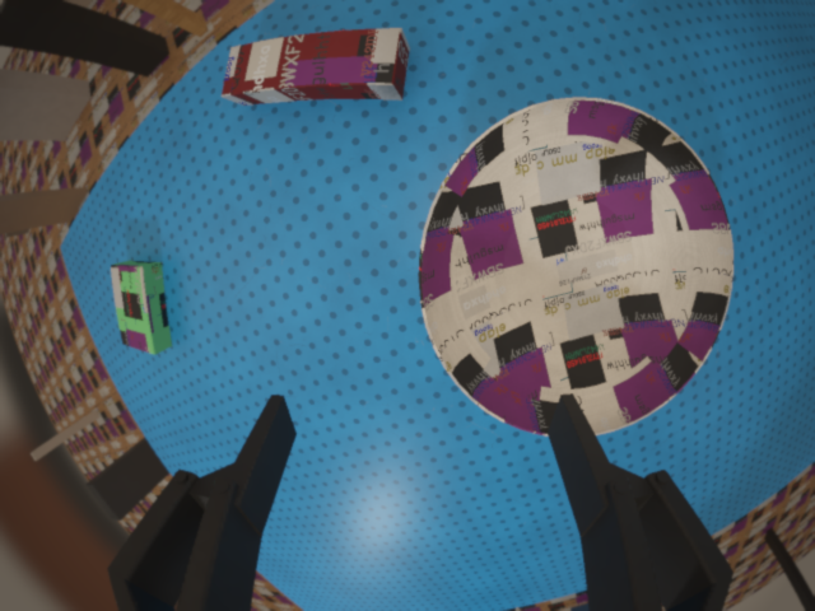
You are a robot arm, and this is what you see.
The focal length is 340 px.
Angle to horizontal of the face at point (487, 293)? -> 35 degrees
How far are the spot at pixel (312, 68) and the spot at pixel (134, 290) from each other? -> 7.9 in
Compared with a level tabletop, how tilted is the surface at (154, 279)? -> 90 degrees
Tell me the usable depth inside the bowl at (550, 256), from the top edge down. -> 1.7 in
